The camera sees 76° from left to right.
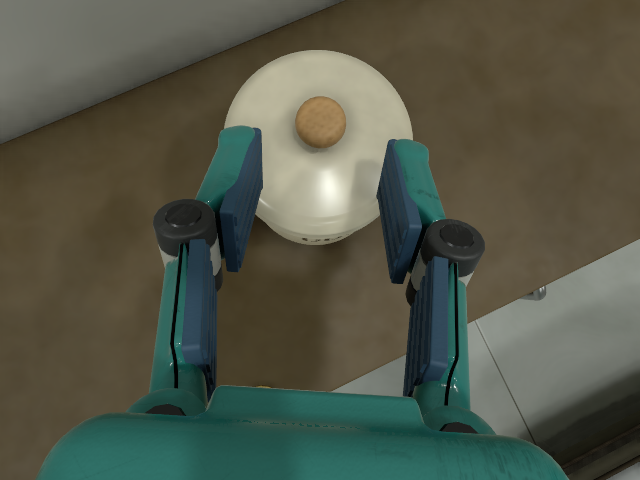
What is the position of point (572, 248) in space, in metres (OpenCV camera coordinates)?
(0.171, 0.006, 0.277)

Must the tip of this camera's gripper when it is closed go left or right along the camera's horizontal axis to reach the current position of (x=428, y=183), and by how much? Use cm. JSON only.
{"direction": "right", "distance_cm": 3.2}

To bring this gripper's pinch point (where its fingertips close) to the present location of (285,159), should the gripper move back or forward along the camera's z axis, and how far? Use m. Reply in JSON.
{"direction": "forward", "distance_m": 0.047}

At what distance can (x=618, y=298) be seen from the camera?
46.92 inches

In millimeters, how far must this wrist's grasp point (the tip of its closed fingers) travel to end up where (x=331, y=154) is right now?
52

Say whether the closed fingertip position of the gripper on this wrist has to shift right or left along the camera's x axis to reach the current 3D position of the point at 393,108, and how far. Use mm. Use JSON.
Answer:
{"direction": "right", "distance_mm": 34}

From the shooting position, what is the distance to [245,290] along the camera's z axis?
0.267 meters

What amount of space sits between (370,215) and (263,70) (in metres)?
0.084

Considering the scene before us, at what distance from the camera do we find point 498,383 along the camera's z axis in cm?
115.6

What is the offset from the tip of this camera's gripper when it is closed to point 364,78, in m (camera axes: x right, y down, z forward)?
(0.020, -0.057, 0.055)

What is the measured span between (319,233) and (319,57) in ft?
0.270

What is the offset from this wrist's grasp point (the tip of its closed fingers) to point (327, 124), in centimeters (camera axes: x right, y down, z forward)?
(0.3, -2.9, 3.0)

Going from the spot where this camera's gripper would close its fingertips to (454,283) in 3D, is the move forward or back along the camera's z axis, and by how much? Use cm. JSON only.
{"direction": "back", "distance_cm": 4.2}

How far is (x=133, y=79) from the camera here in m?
0.269

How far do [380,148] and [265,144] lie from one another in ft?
0.171

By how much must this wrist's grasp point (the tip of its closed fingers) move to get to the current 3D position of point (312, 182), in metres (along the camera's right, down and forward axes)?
(-0.004, -0.008, 0.047)

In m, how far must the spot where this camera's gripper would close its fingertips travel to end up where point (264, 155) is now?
0.058

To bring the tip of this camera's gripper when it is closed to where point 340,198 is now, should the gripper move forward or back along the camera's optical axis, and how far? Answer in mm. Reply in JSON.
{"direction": "forward", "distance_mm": 48}

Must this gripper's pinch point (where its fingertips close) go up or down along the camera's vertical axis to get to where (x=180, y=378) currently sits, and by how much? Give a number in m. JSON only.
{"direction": "down", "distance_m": 0.044}

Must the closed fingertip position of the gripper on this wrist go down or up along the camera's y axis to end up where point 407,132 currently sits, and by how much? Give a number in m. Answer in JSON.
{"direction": "up", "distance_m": 0.033}
